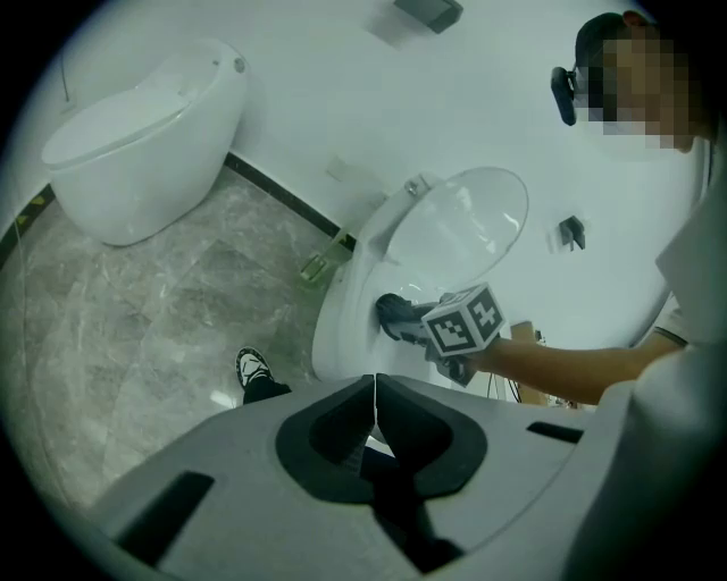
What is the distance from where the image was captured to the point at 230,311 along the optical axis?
0.51 m

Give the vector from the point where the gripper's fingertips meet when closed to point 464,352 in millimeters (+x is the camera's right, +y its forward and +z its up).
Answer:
(112, 87, -25)

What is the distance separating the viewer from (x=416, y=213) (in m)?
0.42

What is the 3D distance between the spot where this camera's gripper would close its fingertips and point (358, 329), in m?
0.23

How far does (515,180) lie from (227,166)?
127.0cm

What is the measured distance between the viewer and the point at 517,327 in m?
1.24

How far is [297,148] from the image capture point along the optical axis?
596mm

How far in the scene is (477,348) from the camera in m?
0.18

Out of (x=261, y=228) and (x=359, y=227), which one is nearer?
(x=261, y=228)

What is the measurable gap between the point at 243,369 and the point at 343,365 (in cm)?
35.7

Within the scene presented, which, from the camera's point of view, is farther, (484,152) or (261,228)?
(261,228)

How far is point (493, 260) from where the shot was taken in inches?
19.81

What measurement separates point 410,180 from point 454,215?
156 millimetres

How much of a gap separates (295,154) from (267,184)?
241mm

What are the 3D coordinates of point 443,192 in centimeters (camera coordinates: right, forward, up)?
(18.5, 38.0, 24.9)

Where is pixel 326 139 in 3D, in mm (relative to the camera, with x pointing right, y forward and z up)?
(-179, 561, 628)

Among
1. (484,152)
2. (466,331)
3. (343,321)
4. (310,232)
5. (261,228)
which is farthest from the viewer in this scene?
(310,232)

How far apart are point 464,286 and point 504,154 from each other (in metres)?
0.57

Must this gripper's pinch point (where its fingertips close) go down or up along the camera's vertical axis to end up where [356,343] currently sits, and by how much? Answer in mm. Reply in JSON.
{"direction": "down", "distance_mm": 48}

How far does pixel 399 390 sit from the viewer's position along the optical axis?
0.09 meters

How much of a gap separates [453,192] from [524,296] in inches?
44.95

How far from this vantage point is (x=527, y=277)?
0.88m

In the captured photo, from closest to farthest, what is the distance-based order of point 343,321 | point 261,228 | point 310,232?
point 343,321 < point 261,228 < point 310,232

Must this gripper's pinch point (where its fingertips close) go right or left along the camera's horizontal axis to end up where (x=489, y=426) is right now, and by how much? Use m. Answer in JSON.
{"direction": "right", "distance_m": 0.035}

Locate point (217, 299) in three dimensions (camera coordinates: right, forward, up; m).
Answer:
(-0.540, 0.492, -0.030)

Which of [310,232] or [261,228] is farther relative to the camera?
[310,232]

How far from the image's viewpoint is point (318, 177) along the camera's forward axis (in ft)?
2.29
